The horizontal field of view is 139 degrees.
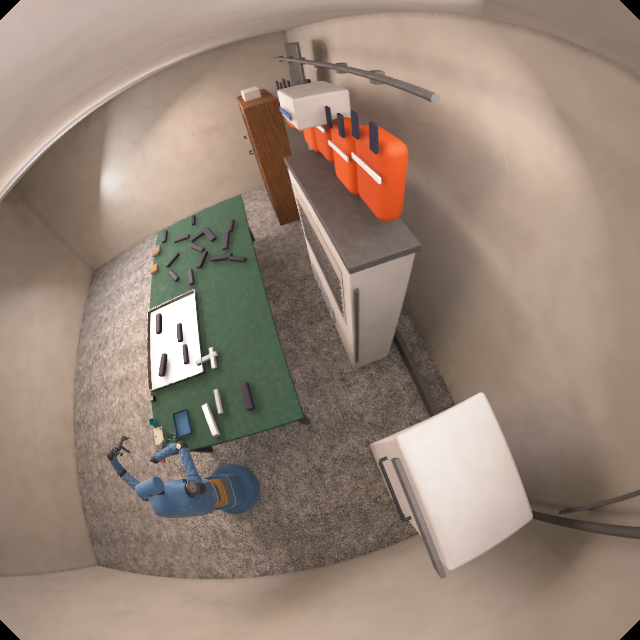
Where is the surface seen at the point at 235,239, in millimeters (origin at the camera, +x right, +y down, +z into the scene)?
(-990, -943, 2893)

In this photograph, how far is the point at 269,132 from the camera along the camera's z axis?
2721mm

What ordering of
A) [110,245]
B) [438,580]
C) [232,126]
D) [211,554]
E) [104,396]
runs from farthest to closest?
[110,245]
[232,126]
[104,396]
[211,554]
[438,580]

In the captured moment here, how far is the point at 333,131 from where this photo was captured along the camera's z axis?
1.26 m

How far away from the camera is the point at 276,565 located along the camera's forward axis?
1.91 metres

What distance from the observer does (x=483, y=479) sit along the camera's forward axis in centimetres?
70.9

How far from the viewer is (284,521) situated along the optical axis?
2.17 m

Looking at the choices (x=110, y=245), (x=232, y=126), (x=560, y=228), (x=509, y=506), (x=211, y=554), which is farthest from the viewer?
(x=110, y=245)

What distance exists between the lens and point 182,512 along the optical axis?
1.27m

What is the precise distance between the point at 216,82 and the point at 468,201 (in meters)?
4.24

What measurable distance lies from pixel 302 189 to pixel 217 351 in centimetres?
151.3

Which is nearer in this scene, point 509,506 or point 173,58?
point 509,506

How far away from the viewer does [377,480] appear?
2.28 metres

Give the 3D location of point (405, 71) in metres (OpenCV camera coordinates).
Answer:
(0.576, -1.675, 1.153)

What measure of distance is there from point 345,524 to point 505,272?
102.60 inches

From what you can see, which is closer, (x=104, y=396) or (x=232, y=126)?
(x=104, y=396)

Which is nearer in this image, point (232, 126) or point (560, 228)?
point (560, 228)

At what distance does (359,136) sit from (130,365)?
13.504ft

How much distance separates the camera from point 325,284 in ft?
8.55

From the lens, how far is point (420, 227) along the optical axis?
2.06 metres

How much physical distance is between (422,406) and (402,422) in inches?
10.94

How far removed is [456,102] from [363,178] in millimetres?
762

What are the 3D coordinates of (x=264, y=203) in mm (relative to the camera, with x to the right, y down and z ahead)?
(-1032, -2166, 4519)
